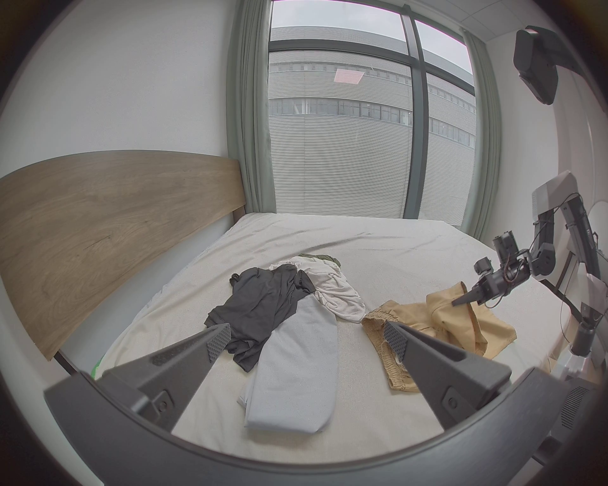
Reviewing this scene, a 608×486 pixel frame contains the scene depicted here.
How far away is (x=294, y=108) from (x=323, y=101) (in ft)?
0.880

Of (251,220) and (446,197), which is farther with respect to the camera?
(446,197)

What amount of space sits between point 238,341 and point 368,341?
299 millimetres

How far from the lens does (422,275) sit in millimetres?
570

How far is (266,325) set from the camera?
0.348 meters

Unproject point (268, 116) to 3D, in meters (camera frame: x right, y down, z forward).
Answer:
(-0.287, -1.013, 1.092)

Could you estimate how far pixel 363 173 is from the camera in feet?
4.675

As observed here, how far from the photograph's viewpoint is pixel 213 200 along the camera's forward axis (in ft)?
2.896

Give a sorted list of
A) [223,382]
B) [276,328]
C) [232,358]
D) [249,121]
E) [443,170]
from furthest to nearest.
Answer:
[443,170]
[249,121]
[276,328]
[232,358]
[223,382]

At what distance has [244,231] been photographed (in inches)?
38.59

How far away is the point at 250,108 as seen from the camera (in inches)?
40.23

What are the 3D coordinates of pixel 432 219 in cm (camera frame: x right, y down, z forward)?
(137.7, -25.4, 146.9)

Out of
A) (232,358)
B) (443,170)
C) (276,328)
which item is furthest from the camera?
(443,170)

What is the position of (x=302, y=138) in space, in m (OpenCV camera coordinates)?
(-0.015, -0.940, 1.322)

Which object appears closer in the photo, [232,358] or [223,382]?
[223,382]

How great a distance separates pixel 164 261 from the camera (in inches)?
21.78

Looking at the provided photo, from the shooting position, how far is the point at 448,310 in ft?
0.901

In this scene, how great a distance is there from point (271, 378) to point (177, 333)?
0.899 feet

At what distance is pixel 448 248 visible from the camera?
0.795 meters

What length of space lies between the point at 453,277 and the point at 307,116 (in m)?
1.586

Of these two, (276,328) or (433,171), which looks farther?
(433,171)

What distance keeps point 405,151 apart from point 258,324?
183.1 centimetres

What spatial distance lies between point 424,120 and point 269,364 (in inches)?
77.23
